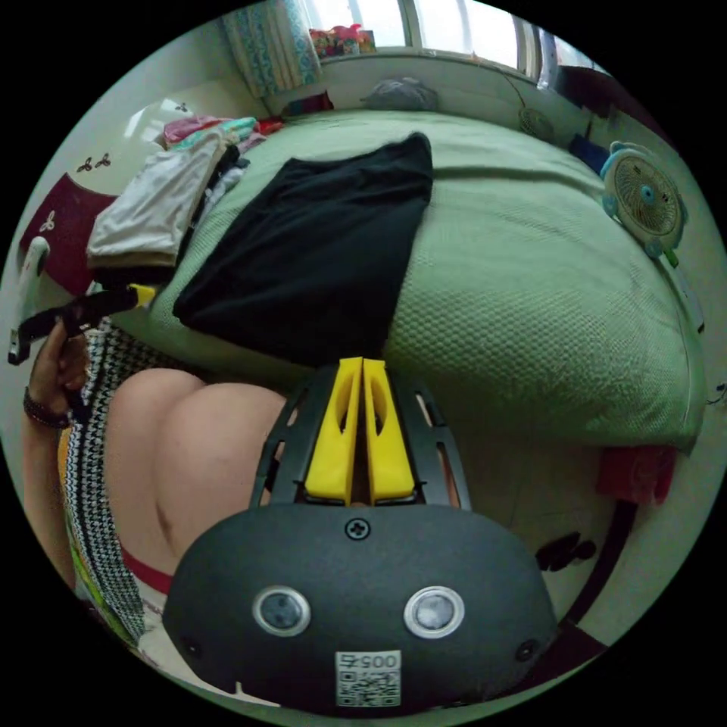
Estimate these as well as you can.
Check whether the distance from the camera to the point at (402, 482) is below 4 centimetres. Answer yes or no.
no

farther from camera: the point at (481, 258) than the point at (289, 194)? Answer yes or no.
no

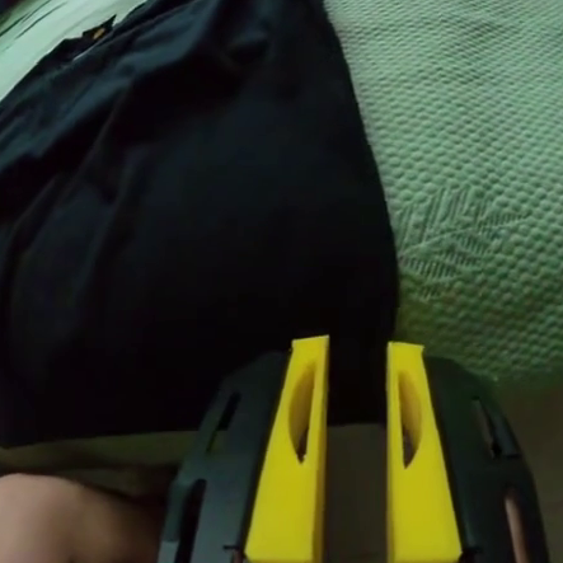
Check whether the distance from the camera to the point at (475, 108) is below 8 centimetres. Answer yes or no.
no

farther from camera: the point at (252, 520) than the point at (64, 292)? Answer yes or no.
no

